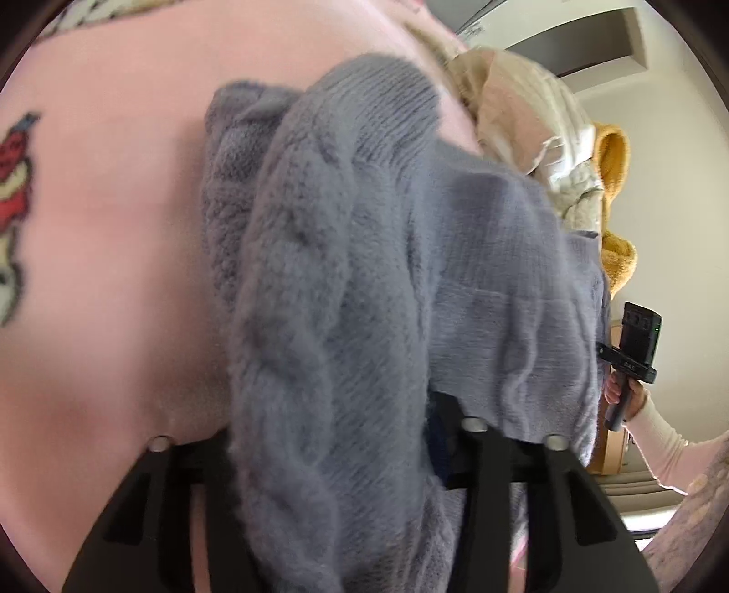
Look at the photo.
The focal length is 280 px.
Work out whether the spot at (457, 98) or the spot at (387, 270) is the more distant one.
the spot at (457, 98)
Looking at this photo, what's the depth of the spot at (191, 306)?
around 8.0 centimeters
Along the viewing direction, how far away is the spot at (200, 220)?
around 8.6 centimeters
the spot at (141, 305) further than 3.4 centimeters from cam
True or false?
true
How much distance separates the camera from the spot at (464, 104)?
around 36.6 centimeters
